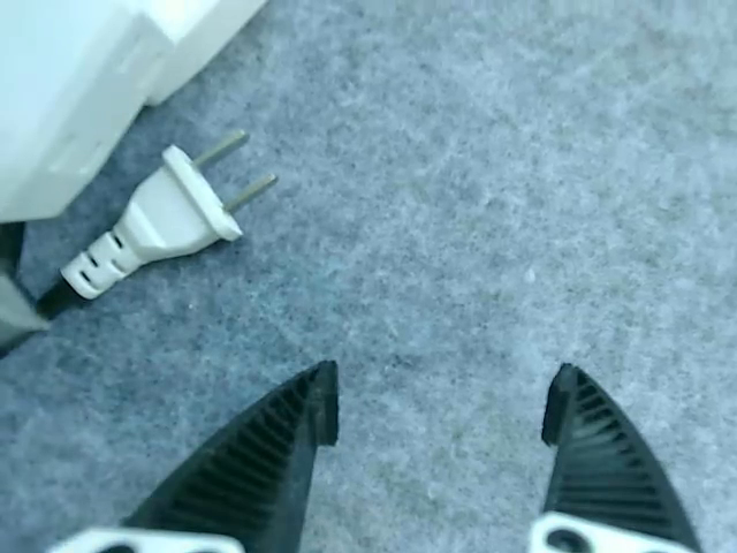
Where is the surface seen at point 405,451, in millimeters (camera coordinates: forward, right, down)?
(130, 6, 43)

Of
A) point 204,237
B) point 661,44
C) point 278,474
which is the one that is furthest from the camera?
point 661,44

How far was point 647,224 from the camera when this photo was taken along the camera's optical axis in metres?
0.139

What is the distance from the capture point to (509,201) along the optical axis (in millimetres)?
135

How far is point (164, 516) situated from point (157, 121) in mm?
92

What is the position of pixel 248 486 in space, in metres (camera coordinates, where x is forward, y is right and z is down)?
(0.083, -0.021, 0.033)

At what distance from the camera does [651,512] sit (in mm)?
83

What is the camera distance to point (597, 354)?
0.136 m

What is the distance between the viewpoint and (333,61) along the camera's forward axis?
0.133 metres

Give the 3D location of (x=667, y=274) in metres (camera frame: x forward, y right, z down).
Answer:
(0.139, 0.076, -0.001)

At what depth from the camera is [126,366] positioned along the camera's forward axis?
0.406 feet

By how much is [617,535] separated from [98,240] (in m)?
0.117

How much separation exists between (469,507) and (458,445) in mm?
16

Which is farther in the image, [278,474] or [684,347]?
[684,347]

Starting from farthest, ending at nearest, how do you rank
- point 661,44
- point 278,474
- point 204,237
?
1. point 661,44
2. point 204,237
3. point 278,474

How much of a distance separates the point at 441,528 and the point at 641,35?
142 mm

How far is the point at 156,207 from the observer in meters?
0.117

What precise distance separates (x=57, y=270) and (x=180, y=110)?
4.8 cm

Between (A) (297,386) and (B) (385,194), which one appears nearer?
(A) (297,386)

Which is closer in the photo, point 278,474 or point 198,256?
point 278,474

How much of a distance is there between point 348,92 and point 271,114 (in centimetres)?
2.0

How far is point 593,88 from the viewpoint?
14.1cm

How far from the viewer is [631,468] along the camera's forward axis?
0.092 meters
